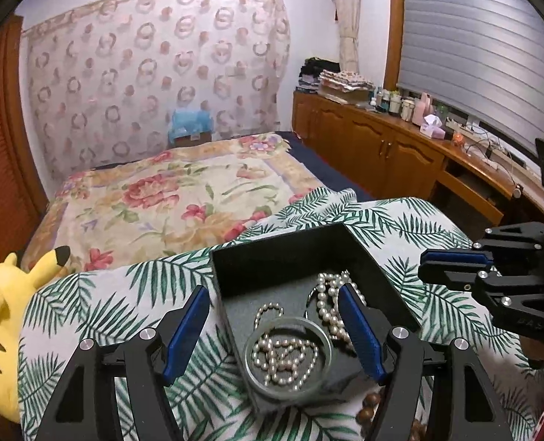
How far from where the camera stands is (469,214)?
106.5 cm

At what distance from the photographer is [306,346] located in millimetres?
167

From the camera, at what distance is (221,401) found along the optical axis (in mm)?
131

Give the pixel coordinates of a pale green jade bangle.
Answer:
(251,375)

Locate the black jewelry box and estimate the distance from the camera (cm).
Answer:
(274, 251), 19.8 cm

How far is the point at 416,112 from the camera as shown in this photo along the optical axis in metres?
1.165

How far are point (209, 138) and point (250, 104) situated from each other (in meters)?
0.495

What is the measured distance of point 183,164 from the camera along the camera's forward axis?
3.523 feet

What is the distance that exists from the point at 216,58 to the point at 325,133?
1.108 meters

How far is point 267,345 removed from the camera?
163mm

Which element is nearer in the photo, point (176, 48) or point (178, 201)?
point (178, 201)

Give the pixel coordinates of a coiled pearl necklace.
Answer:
[282,355]

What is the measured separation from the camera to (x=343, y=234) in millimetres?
209

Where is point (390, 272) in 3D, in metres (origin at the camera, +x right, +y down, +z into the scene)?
(0.138, 0.060, 0.236)

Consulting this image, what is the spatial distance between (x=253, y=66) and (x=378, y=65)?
1053mm

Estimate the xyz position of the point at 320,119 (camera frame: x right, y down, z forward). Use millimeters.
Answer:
(400, -850, 1752)

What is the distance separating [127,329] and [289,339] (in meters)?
0.153

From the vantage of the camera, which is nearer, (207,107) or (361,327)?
(361,327)

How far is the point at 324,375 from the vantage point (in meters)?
0.144

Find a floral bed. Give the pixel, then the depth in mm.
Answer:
(171, 199), 829 mm

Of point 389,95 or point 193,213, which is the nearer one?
point 193,213
